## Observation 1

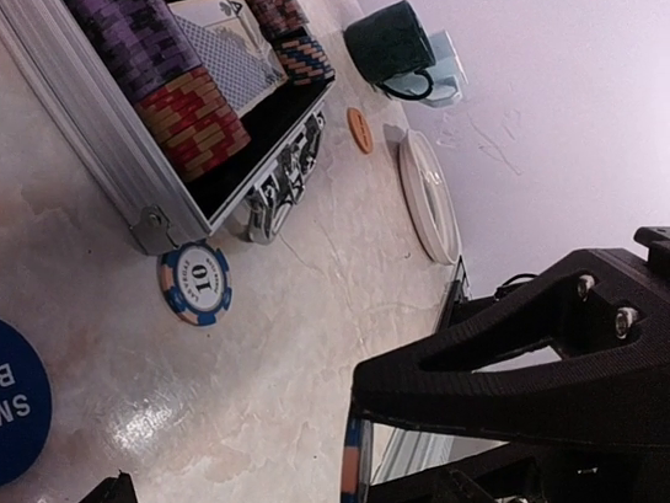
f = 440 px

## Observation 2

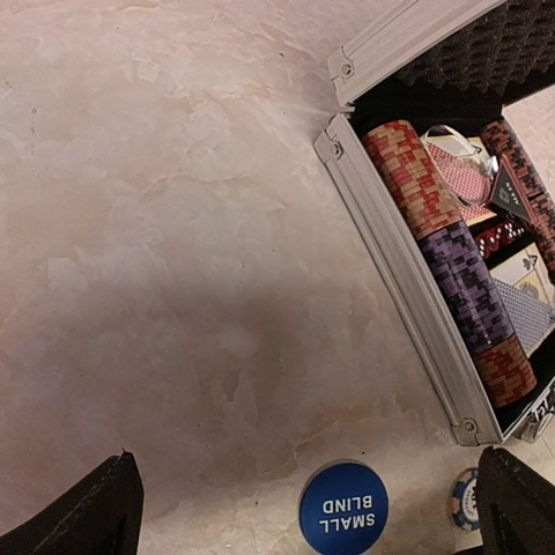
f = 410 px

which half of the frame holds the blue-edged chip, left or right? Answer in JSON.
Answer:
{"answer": "right"}
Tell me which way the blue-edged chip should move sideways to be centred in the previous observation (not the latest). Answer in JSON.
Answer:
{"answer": "right"}
